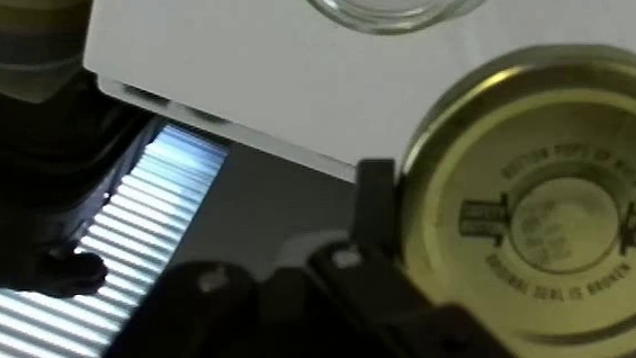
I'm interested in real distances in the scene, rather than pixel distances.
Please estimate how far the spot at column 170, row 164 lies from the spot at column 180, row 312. 1017 millimeters
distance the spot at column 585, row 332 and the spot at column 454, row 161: 44 millimeters
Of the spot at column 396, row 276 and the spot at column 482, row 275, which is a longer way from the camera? The spot at column 482, row 275
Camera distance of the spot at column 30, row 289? 871 millimeters
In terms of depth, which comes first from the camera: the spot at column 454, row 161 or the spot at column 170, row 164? The spot at column 454, row 161
